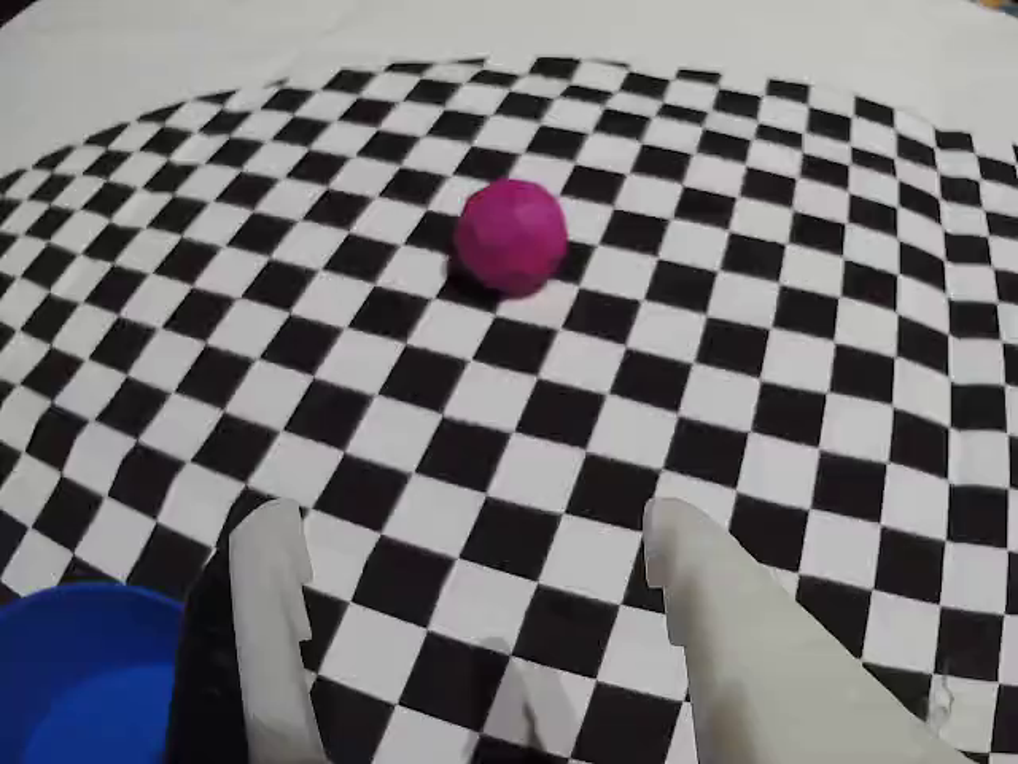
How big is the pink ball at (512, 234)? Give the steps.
Actual span ≈ 3.3 cm
Edges: (489, 287), (535, 184)
Span in pixels = √((535 - 489)² + (287 - 184)²) = 113 px
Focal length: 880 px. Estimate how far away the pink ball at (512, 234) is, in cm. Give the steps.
Distance from the camera = focal length × actual span / span in pixels = 880 × 3.3 / 113 = 25.7 cm
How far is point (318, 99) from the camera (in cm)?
34.0
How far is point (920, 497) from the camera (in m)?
0.218
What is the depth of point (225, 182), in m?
0.301
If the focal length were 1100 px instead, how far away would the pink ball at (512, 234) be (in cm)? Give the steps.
Distance from the camera = focal length × actual span / span in pixels = 1100 × 3.3 / 113 = 32.1 cm
